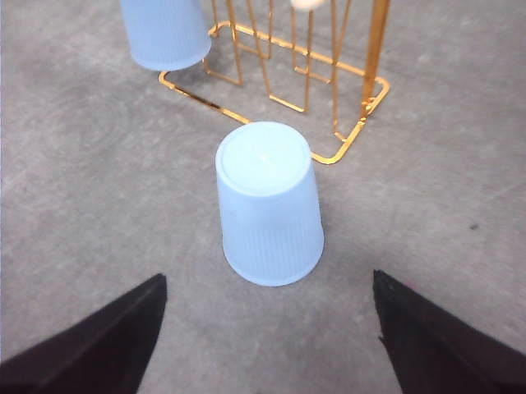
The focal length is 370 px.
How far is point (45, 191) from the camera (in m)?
0.35
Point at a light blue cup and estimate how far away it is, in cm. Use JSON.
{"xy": [269, 205], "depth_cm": 21.3}
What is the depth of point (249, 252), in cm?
25.4
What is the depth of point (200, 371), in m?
0.26
